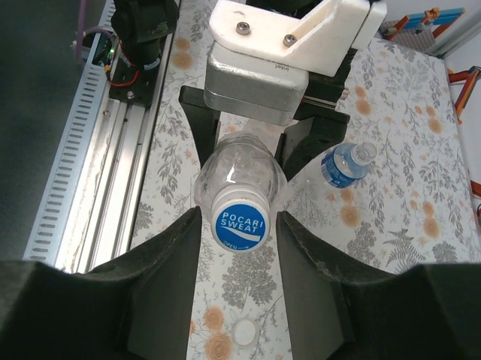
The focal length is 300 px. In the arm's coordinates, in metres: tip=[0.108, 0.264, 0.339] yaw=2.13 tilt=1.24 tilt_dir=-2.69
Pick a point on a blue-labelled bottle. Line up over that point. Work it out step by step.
Blue-labelled bottle: at (343, 166)
Spot straight below the gripper: (238, 216)
Offset right in the image ≈ 0.227 m
Offset up in the image ≈ 0.141 m
Image right, in the arm's axes = (cos(yaw), sin(yaw)) = (cos(2.13), sin(2.13)) = (-0.531, 0.848)
Image up, in the arm's axes = (-sin(yaw), cos(yaw)) = (-0.848, -0.531)
Move = offset right × image right + offset up × image up = 0.227 × (-0.531, 0.848) + 0.141 × (-0.848, -0.531) = (-0.240, 0.118) m
New position = tip + move = (0.108, 0.264) + (-0.240, 0.118) = (-0.132, 0.382) m
Length of the move = √((-0.240)² + 0.118²) = 0.267 m
Lined up before the move (within 0.02 m)? 0.267 ≥ 0.02, so no
